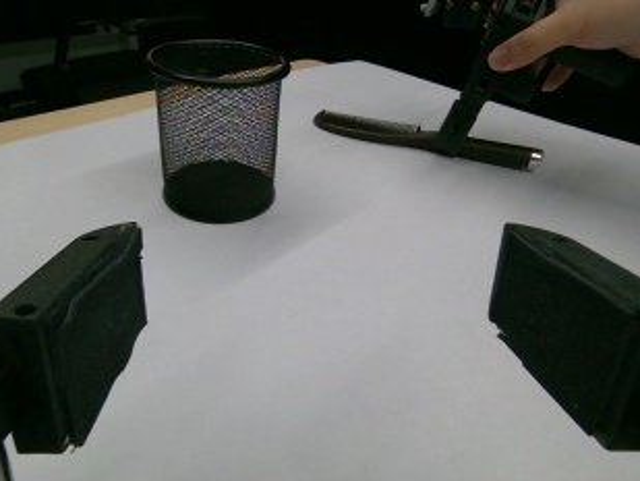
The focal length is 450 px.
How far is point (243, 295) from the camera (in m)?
0.26
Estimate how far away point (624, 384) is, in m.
0.07
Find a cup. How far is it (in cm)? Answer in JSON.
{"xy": [214, 162], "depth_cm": 28.4}
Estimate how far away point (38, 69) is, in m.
1.16
